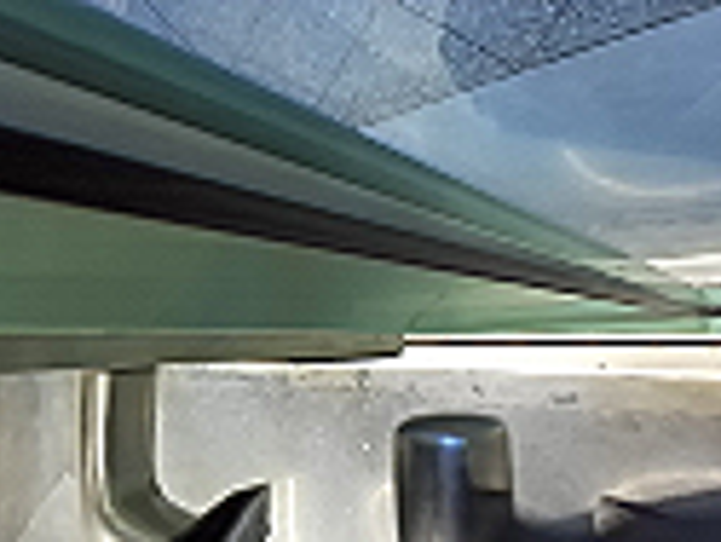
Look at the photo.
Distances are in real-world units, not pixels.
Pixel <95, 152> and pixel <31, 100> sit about 15 millimetres from each other.
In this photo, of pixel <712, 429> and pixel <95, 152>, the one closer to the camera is pixel <95, 152>.
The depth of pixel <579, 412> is 1006 millimetres.
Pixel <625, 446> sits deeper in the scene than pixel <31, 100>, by 849 millimetres.
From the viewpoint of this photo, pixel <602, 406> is 982 millimetres away.
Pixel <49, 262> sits 136 millimetres from the camera.
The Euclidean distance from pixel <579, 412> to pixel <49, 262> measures 1043 millimetres.
